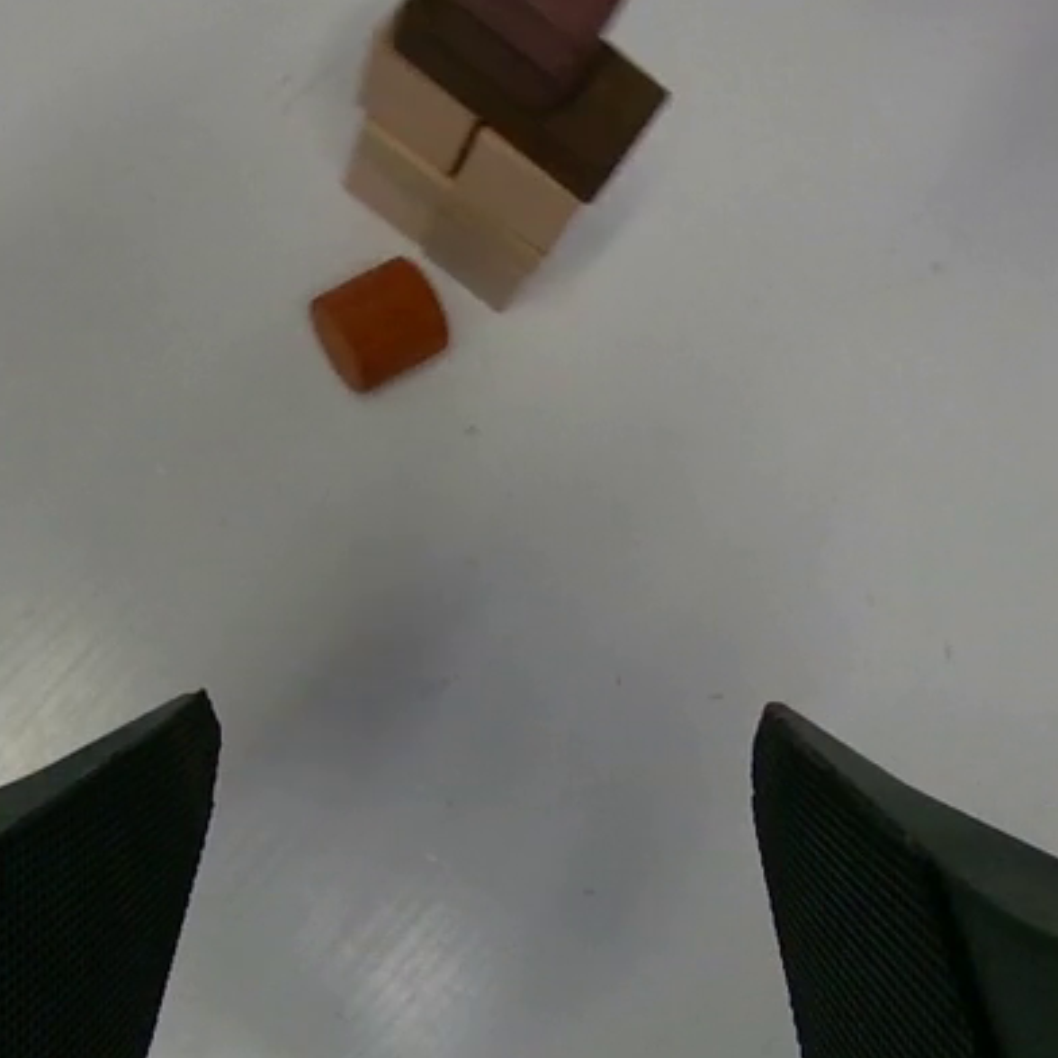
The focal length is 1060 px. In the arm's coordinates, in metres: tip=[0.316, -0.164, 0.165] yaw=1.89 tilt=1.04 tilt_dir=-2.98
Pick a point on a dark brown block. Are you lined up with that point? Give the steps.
Dark brown block: at (581, 138)
Spot straight below the gripper: (362, 735)
Gap right in the image ≈ 0.038 m
Gap up in the image ≈ 0.137 m
Image right, in the arm's axes = (cos(yaw), sin(yaw)) = (cos(1.89), sin(1.89)) = (-0.314, 0.949)
Image up, in the arm's axes = (-sin(yaw), cos(yaw)) = (-0.949, -0.314)
Move = gap right × image right + gap up × image up = 0.038 × (-0.314, 0.949) + 0.137 × (-0.949, -0.314) = (-0.142, -0.007) m
New position = tip + move = (0.316, -0.164) + (-0.142, -0.007) = (0.174, -0.171) m
Distance to move = √((-0.142)² + (-0.007)²) = 0.142 m
Lined up (within 0.02 m)? 0.142 ≥ 0.02, so no
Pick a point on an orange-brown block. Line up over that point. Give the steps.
Orange-brown block: at (381, 327)
Spot straight below the gripper: (362, 735)
Gap right in the image ≈ -0.001 m
Gap up in the image ≈ 0.110 m
Image right, in the arm's axes = (cos(yaw), sin(yaw)) = (cos(1.89), sin(1.89)) = (-0.314, 0.949)
Image up, in the arm's axes = (-sin(yaw), cos(yaw)) = (-0.949, -0.314)
Move = gap right × image right + gap up × image up = -0.001 × (-0.314, 0.949) + 0.110 × (-0.949, -0.314) = (-0.104, -0.035) m
New position = tip + move = (0.316, -0.164) + (-0.104, -0.035) = (0.212, -0.199) m
Distance to move = √((-0.104)² + (-0.035)²) = 0.110 m
Already lined up (within 0.02 m)? 0.110 ≥ 0.02, so no
